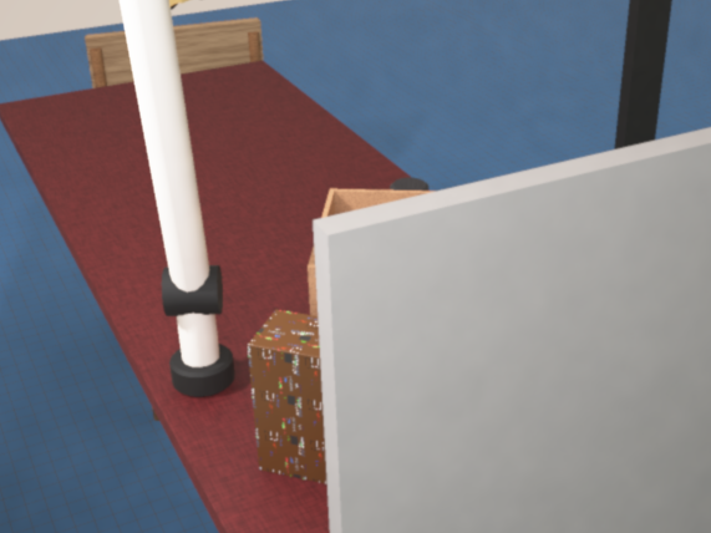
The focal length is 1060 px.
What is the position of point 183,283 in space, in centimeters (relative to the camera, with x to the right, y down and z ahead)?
(-18.9, 1.9, 118.2)

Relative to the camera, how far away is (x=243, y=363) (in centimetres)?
130.9

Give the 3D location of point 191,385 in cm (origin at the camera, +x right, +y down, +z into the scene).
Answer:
(-19.0, 13.8, 123.8)

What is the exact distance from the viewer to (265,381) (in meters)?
1.07

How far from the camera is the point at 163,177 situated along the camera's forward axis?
108.9cm

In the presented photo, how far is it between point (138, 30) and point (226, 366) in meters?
0.43

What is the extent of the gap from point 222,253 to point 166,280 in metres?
0.37

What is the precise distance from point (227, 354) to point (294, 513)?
257mm

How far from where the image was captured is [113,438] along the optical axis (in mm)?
2575

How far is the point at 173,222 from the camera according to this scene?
3.693 feet

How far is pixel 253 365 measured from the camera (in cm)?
106.4

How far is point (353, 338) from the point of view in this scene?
1.983 feet

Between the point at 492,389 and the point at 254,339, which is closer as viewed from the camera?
the point at 492,389

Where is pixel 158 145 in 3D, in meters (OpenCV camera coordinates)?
(-0.194, -0.120, 1.063)

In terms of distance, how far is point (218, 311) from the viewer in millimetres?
1205

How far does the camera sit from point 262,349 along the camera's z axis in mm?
1050

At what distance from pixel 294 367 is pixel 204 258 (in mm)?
199

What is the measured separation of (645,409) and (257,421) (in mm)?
469

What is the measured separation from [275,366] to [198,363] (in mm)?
212
